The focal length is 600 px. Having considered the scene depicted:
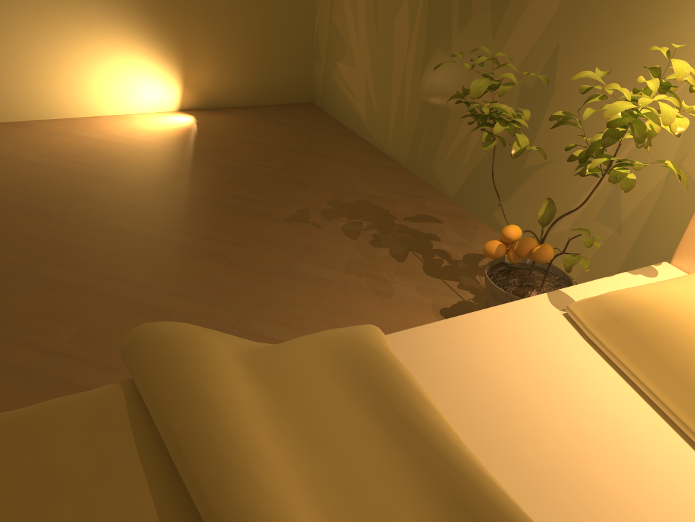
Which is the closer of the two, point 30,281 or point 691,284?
point 691,284

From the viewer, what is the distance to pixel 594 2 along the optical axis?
196 centimetres

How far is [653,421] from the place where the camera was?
1.11 metres

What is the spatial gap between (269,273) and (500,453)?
4.26 ft

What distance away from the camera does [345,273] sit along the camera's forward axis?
2203 millimetres

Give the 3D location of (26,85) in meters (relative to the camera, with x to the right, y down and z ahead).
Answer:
(-1.72, -0.94, 3.23)

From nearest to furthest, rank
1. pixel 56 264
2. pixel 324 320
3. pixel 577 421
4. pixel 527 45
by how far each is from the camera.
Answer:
pixel 577 421
pixel 324 320
pixel 56 264
pixel 527 45

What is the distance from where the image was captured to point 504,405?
112cm

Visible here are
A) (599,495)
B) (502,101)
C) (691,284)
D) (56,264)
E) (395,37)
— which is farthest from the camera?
(395,37)

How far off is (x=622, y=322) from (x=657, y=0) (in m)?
1.10

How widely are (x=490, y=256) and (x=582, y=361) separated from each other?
1.89ft

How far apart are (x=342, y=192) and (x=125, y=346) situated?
1827 millimetres

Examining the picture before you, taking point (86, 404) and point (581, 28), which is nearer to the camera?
point (86, 404)

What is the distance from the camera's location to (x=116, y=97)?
3472 mm

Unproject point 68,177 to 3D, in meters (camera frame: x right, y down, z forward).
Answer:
(-1.27, -0.38, 2.73)

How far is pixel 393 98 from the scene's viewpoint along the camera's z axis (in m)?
3.14

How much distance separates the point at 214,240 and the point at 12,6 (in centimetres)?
181

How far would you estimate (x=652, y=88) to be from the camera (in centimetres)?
122

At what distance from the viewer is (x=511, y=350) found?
4.14 ft

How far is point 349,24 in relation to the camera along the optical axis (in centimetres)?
342

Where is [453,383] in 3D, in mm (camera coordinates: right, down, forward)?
(203, 235, 1157)

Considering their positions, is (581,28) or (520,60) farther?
(520,60)

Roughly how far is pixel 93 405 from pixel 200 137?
8.28 ft
